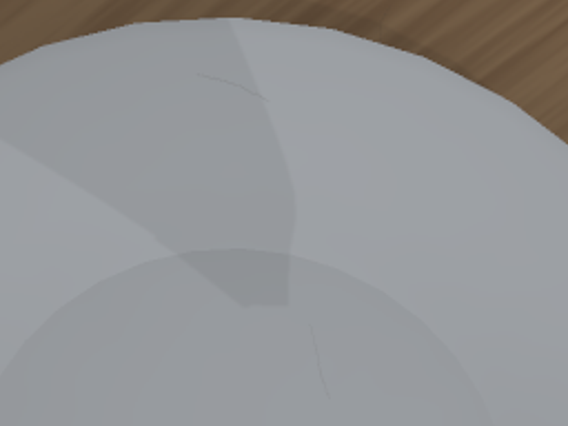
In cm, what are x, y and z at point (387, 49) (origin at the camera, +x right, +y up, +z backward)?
(1.9, 3.0, -17.8)

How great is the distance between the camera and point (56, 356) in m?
0.204

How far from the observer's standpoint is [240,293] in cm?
20.0

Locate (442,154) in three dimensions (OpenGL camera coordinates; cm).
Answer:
(3.1, 1.1, -18.3)

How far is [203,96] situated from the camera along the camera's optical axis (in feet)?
0.609

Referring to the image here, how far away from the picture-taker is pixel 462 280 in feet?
0.629

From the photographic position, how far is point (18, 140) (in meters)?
0.189

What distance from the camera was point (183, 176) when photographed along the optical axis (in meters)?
0.194

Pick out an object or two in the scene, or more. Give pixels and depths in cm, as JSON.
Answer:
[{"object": "plate", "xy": [249, 380], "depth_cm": 20.1}]

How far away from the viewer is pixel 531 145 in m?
0.177

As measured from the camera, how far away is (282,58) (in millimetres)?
181
